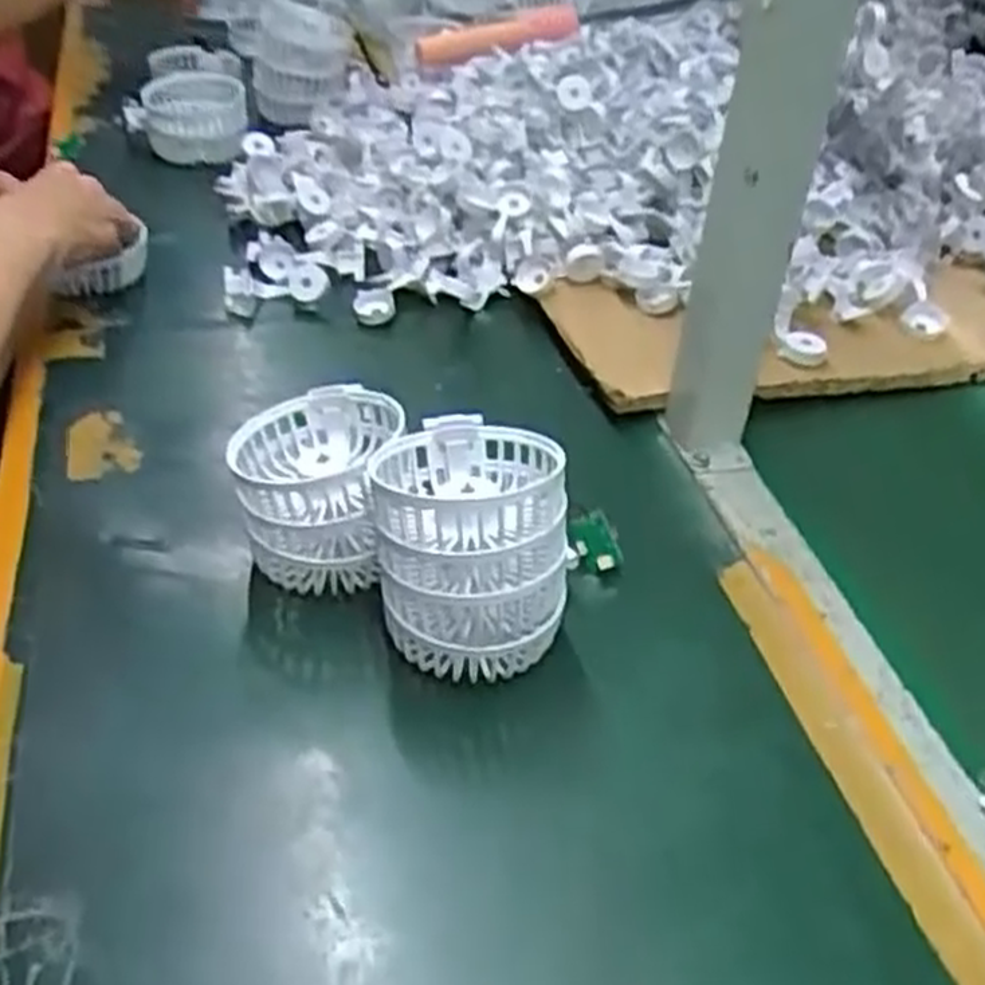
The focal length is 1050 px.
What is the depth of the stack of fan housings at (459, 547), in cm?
52.3
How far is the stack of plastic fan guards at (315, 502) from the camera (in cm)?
55.6
